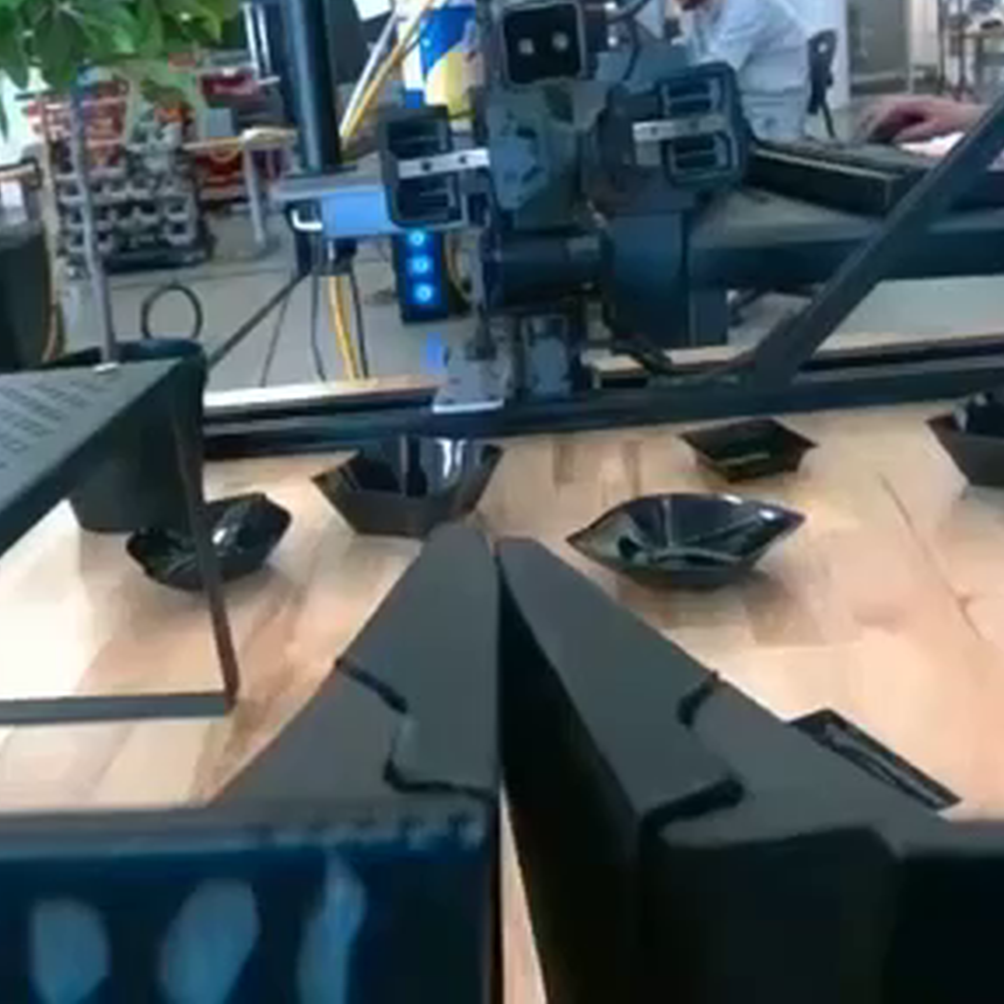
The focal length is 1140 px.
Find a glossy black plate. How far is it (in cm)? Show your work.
Pixel: (683, 543)
Opposite edges: (571, 542), (771, 542)
Span in the image = 771 - 571 = 200 px
Physical span ~ 11.3 cm
Distance from the camera = focal length * physical span / span in the image = 1140 * 11.3 / 200 = 64.4 cm
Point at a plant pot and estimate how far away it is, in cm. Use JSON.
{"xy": [131, 498], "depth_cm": 72.9}
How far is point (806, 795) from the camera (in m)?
0.060
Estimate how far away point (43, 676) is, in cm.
60.1
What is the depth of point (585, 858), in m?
0.074
